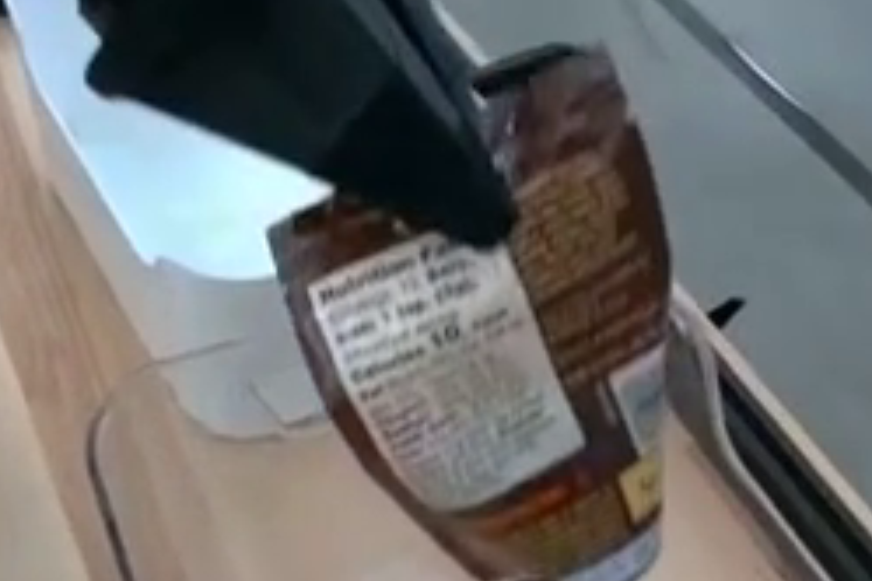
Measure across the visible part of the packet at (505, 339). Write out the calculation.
Actual span ≈ 6.9 cm
Edges: (325, 394), (667, 291)
Span in the image = √((667 - 325)² + (394 - 291)²) = 357 px
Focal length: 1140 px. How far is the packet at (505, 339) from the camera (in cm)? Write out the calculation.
Distance from the camera = focal length × actual span / span in the image = 1140 × 6.9 / 357 = 22.0 cm
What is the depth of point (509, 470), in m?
0.223
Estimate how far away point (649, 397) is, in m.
0.225
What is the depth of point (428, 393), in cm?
22.0
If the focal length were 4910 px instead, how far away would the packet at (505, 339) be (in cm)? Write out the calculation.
Distance from the camera = focal length × actual span / span in the image = 4910 × 6.9 / 357 = 94.9 cm
